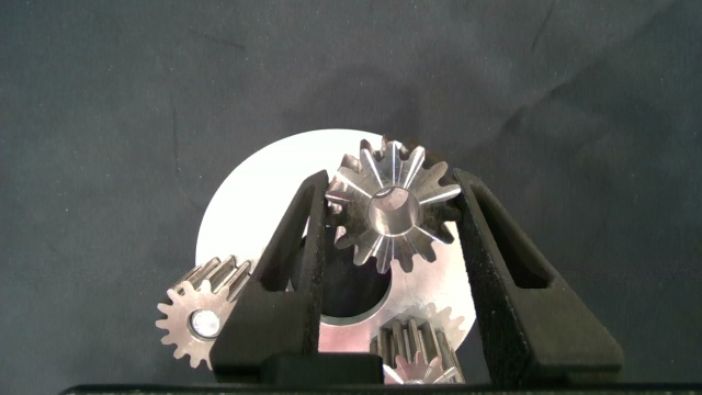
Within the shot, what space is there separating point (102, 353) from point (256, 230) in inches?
4.68

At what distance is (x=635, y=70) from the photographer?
150 mm

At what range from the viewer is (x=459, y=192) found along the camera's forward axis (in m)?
0.105

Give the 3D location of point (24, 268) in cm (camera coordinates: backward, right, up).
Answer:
(-18.4, -17.3, -3.7)

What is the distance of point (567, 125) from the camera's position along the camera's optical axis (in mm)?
156

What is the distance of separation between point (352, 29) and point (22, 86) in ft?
0.509

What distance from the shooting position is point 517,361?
69 mm

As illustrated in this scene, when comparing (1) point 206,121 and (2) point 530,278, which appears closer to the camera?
(2) point 530,278

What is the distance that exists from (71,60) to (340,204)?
151 millimetres

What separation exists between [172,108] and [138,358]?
0.136 m

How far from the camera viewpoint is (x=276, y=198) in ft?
0.531

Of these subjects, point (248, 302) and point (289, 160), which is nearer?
point (248, 302)

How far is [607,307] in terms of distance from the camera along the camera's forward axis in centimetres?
17.2

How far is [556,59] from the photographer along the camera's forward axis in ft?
0.495

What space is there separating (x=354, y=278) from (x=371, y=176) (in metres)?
0.086

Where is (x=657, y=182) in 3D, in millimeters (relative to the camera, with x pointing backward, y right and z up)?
(-159, 136, 7)

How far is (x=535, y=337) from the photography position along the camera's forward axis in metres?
0.066

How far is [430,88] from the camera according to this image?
0.511 ft

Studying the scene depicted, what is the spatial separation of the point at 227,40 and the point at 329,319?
13.9cm

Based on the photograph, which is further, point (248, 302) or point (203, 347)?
point (203, 347)

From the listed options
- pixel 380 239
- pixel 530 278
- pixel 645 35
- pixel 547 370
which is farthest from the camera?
pixel 645 35

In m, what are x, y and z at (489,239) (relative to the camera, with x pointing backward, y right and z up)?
(-0.088, 0.033, -0.010)

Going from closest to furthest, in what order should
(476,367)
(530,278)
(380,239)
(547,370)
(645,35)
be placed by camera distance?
(547,370) → (530,278) → (380,239) → (645,35) → (476,367)
